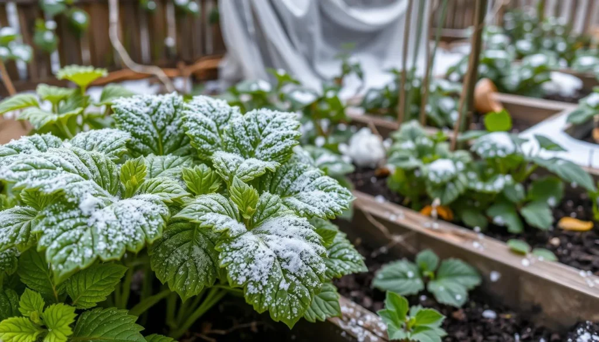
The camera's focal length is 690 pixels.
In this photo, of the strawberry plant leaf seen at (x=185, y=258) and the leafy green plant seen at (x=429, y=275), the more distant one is the leafy green plant.
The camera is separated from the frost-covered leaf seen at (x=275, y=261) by 56.9 cm.
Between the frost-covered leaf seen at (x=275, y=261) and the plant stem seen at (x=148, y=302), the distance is 17.4 cm.
